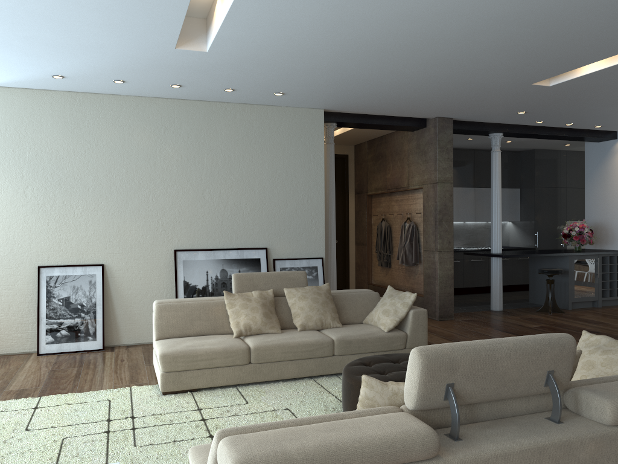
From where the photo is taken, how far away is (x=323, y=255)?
23.9ft

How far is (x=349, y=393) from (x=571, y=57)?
12.4 ft

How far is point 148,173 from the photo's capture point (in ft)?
21.3

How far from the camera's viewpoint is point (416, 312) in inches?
206

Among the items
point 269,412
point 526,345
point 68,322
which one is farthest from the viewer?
point 68,322

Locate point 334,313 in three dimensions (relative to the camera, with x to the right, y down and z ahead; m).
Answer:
(0.26, 0.82, 5.41)

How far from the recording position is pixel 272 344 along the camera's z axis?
477 centimetres

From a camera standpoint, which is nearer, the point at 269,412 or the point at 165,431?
the point at 165,431

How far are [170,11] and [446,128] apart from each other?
197 inches

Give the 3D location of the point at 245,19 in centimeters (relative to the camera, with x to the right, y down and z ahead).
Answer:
(-48, -162, 407)

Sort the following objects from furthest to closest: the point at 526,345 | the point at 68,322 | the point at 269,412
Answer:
the point at 68,322 → the point at 269,412 → the point at 526,345

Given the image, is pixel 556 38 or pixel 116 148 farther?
pixel 116 148

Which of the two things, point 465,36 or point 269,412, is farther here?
point 465,36

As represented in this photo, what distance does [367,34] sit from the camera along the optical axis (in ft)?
14.5

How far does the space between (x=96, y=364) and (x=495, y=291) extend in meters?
6.17

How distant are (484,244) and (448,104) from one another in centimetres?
558

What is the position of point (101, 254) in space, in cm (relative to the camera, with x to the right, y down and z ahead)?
(-246, 27, 632)

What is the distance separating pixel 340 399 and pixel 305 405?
1.03 feet

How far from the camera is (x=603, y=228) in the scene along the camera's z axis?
31.9 ft

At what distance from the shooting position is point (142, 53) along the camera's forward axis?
16.0 feet

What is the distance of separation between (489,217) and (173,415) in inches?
355

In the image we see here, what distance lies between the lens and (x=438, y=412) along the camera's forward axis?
2.19 m

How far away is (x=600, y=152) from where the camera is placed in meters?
9.77
